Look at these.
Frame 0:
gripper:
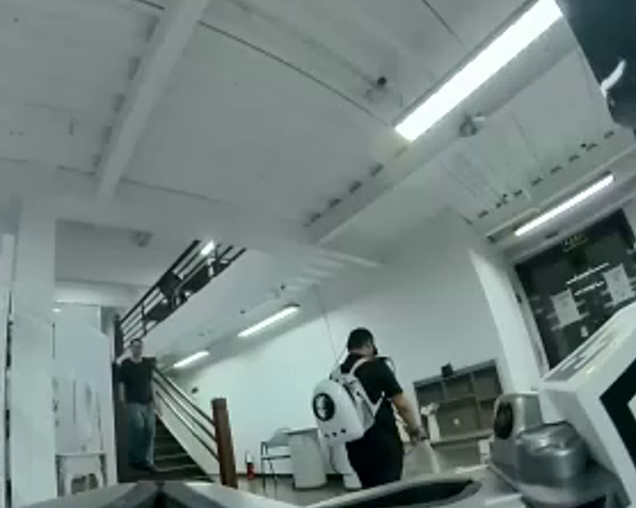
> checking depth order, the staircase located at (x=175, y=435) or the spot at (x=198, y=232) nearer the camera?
spot at (x=198, y=232)
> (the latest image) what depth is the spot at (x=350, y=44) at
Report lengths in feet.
6.4
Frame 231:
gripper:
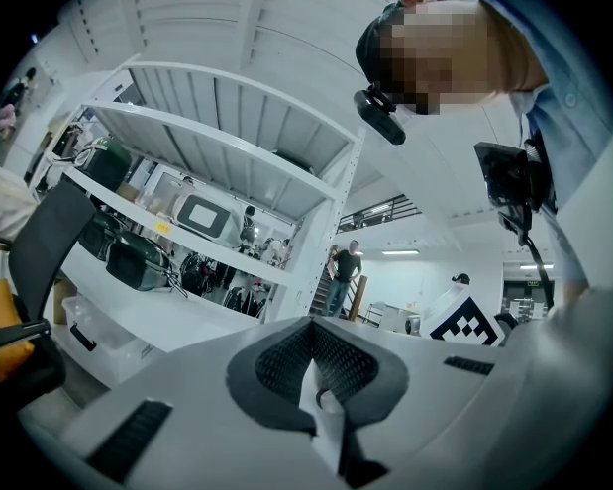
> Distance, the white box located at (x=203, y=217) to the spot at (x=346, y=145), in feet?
2.9
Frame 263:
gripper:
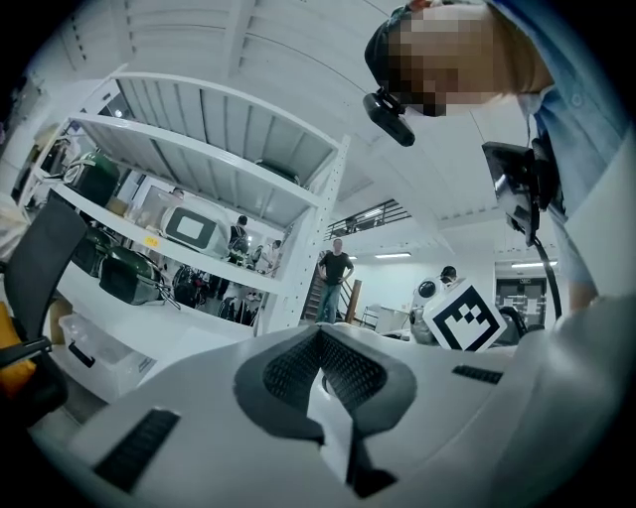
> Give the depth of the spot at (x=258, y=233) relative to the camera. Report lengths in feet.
16.0
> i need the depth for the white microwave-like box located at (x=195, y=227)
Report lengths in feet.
1.8
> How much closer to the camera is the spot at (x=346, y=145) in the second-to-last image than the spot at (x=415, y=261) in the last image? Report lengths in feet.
9.9
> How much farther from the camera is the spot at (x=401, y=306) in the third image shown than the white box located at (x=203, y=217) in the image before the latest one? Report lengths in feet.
10.1
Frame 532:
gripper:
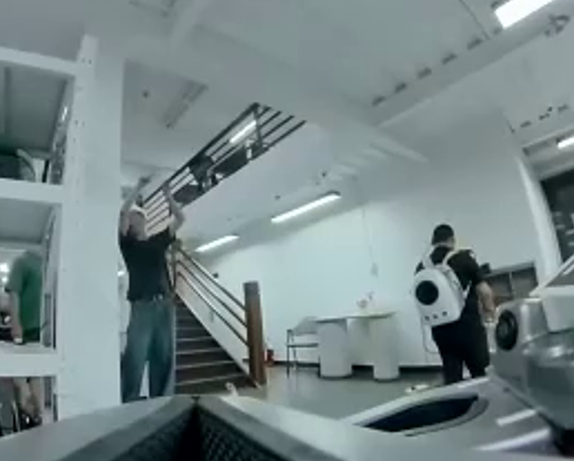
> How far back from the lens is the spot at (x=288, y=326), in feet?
16.5
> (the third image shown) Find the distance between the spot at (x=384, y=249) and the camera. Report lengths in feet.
15.0
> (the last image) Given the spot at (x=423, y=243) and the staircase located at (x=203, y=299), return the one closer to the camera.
spot at (x=423, y=243)
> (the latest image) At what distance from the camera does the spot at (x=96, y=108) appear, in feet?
4.1
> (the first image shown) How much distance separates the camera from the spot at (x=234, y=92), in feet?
6.3
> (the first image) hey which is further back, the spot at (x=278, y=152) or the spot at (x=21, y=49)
spot at (x=278, y=152)
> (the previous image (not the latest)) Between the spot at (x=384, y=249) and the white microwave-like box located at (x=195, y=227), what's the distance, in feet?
15.8
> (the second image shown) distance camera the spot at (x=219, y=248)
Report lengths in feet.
1.5
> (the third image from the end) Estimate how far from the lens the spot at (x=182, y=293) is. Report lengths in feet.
2.5
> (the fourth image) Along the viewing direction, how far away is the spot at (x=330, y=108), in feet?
9.0
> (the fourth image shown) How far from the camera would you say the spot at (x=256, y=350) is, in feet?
12.8
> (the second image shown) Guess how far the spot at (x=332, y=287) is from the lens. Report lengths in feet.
9.9
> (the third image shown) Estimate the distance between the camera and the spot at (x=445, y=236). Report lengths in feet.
8.5
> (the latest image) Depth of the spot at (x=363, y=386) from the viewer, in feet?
11.5
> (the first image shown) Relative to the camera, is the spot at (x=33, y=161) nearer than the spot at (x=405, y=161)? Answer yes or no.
yes
